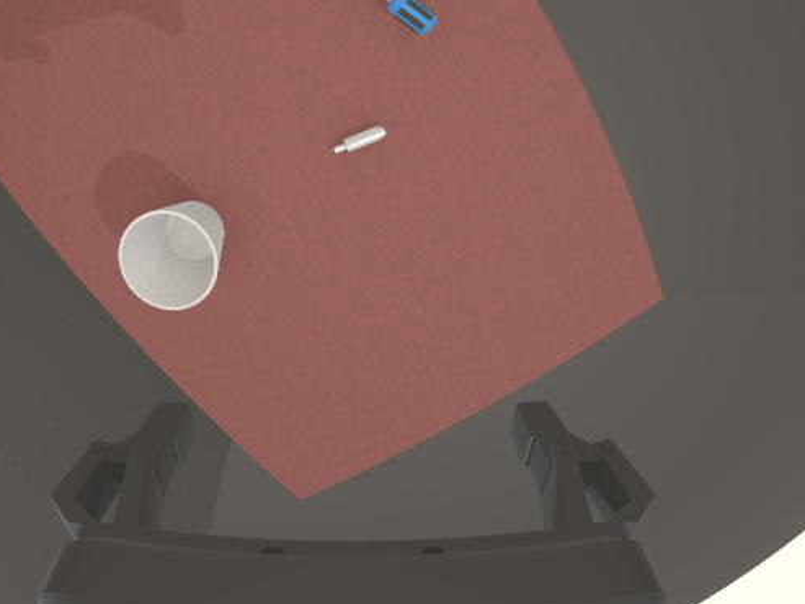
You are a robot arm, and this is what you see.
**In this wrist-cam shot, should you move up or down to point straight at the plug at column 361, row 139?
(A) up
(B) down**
(A)

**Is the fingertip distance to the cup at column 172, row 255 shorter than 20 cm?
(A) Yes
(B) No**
(B)

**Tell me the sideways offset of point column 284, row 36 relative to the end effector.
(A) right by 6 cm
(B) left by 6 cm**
(B)

